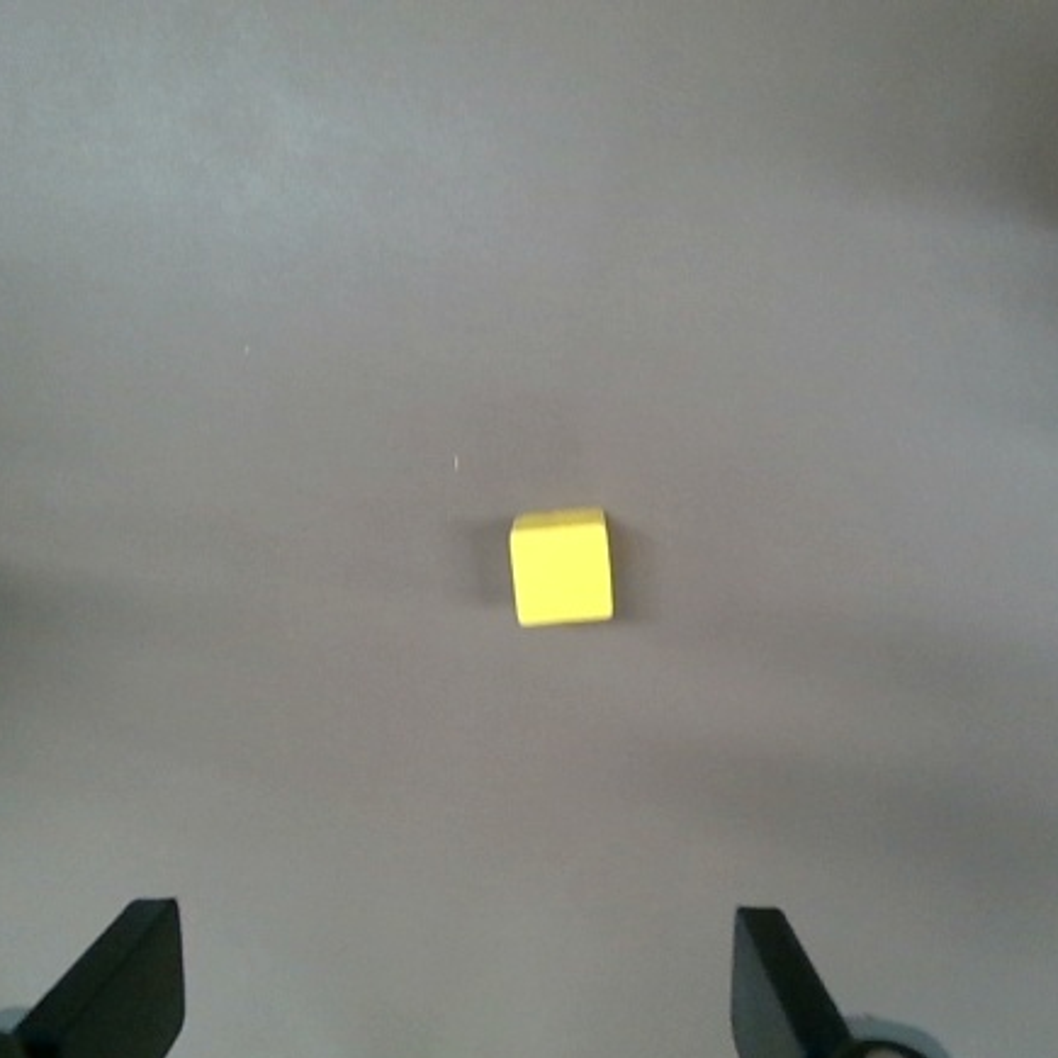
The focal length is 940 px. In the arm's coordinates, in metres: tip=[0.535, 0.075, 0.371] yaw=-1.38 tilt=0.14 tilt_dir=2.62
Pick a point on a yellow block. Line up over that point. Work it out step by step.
Yellow block: pixel (563, 584)
Where the gripper would land: (558, 565)
Offset right in the picture ≈ 0.002 m
Offset up in the picture ≈ -0.010 m
Picture right, in the arm's axes = (cos(yaw), sin(yaw)) = (cos(-1.38), sin(-1.38)) = (0.190, -0.982)
Picture up, in the arm's axes = (-sin(yaw), cos(yaw)) = (0.982, 0.190)
Move = offset right × picture right + offset up × picture up = 0.002 × (0.190, -0.982) + (-0.010) × (0.982, 0.190) = (-0.009, -0.004) m
New position = tip + move = (0.535, 0.075) + (-0.009, -0.004) = (0.526, 0.071) m
Length of the move = √((-0.009)² + (-0.004)²) = 0.010 m
Lined up to begin with (within 0.02 m)? 0.010 < 0.02, so yes
